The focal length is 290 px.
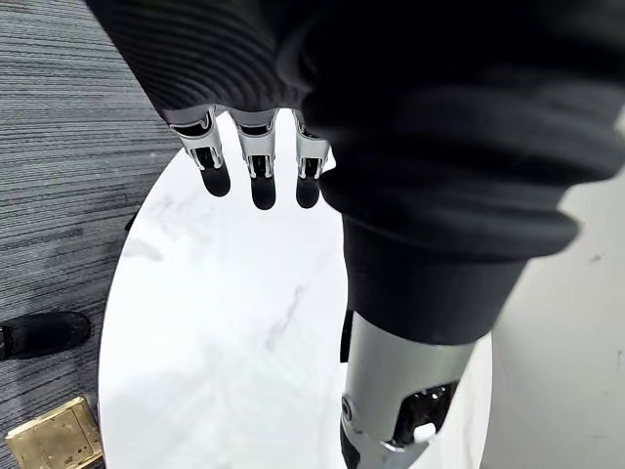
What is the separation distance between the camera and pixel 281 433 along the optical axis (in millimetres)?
332

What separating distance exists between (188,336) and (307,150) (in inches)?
8.77

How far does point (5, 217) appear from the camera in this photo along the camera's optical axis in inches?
21.24

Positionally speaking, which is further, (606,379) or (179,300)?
(606,379)

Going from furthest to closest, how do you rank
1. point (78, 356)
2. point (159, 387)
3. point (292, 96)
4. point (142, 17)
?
1. point (78, 356)
2. point (159, 387)
3. point (292, 96)
4. point (142, 17)

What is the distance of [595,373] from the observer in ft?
2.096

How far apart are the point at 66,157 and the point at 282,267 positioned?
58.0cm

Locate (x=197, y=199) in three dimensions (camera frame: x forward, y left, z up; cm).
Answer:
(30.5, 12.7, 4.6)

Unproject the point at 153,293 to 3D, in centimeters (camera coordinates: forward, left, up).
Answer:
(26.8, 15.1, -4.5)

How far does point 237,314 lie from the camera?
320 mm

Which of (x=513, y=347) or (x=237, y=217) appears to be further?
(x=513, y=347)

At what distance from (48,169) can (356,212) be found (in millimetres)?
785

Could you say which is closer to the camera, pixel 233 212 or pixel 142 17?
pixel 142 17

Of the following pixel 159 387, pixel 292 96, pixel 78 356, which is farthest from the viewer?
pixel 78 356

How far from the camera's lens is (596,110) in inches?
1.71

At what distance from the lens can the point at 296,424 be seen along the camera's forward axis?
345 mm

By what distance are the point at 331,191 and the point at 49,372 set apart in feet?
2.421

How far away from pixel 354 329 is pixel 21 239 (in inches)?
29.20

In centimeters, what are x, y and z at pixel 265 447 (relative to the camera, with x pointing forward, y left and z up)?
(31.8, 5.9, -21.9)

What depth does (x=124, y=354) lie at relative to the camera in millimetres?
248

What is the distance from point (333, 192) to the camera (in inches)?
2.42

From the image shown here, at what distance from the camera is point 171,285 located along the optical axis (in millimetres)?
279

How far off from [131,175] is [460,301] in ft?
2.588
